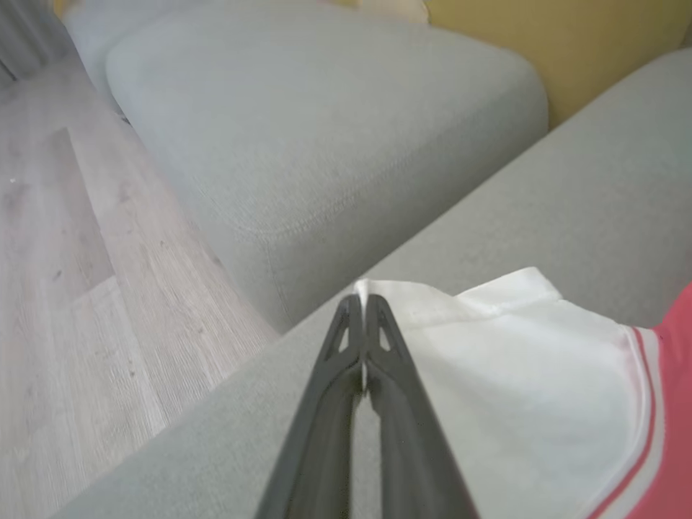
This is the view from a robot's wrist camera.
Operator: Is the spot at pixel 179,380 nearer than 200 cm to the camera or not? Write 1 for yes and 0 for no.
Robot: 1
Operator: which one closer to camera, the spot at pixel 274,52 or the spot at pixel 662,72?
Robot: the spot at pixel 662,72
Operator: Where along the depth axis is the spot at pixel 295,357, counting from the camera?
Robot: 28.5 cm
